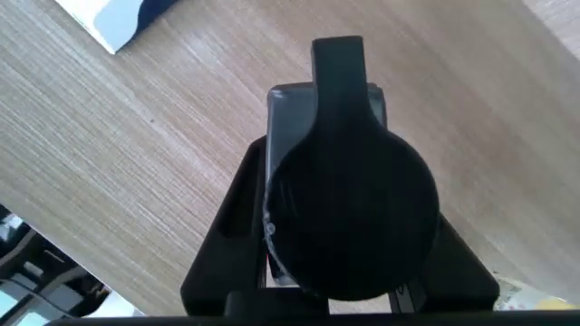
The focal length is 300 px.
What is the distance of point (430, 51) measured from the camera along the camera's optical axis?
277 mm

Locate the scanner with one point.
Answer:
[353,199]

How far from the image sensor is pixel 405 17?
0.896 feet

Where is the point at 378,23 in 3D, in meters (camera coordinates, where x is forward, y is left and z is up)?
(0.268, -0.081, 0.125)

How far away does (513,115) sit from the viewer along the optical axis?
0.952 feet

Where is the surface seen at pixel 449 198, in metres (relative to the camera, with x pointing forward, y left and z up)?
(0.273, -0.149, -0.035)

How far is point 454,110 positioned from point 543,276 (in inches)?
7.44

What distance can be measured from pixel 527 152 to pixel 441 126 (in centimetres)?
9.9

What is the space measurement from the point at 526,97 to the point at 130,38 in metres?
0.367

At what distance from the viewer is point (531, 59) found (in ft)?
0.972

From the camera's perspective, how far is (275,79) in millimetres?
248

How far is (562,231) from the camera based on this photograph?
29.4 centimetres

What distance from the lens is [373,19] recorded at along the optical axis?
267 mm

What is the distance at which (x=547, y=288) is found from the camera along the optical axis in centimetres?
29.1

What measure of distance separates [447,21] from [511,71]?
0.274 ft

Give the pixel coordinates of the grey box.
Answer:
(284, 107)
